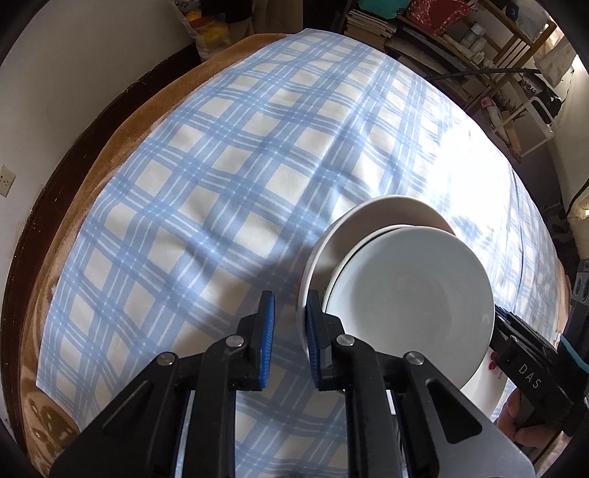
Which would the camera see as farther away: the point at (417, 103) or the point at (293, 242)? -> The point at (417, 103)
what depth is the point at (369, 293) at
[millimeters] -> 123 mm
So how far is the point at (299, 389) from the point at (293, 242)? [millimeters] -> 115 mm
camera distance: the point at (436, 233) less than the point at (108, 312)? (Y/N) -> Y
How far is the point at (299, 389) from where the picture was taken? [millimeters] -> 145 mm
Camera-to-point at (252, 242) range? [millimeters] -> 170 mm
